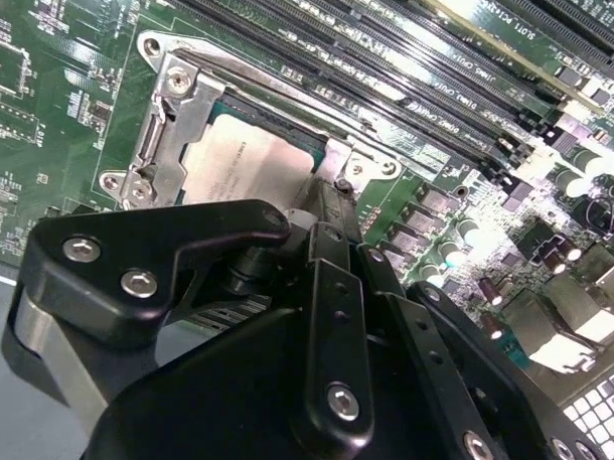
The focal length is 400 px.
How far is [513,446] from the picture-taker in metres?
0.09

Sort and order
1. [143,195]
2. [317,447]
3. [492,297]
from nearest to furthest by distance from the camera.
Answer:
[317,447] → [143,195] → [492,297]

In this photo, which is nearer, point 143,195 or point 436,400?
point 436,400

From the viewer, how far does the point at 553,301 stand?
17.9cm

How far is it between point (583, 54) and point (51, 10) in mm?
175

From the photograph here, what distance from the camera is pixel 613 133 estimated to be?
150mm

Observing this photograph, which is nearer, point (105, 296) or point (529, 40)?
point (105, 296)

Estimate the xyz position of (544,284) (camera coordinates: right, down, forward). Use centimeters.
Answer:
(11.1, 2.5, 18.7)

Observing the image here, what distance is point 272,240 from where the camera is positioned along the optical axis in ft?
0.35

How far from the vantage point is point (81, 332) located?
2.69 inches

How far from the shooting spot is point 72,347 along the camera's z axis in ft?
0.22

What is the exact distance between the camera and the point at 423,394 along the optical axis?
7.6cm

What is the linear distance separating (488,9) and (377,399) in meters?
0.12

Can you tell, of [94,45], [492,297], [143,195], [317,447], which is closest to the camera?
[317,447]

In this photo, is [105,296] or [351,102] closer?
[105,296]

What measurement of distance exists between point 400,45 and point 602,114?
0.08 m

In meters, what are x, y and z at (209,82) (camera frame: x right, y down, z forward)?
(-0.033, -0.050, 0.133)

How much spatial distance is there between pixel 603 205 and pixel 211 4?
6.56 inches

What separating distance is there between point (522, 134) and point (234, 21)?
106 mm

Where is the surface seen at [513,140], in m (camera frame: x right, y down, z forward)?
(0.073, -0.032, 0.141)

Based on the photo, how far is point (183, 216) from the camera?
0.308ft

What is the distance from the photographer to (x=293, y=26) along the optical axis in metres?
0.13

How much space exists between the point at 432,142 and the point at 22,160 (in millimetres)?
158
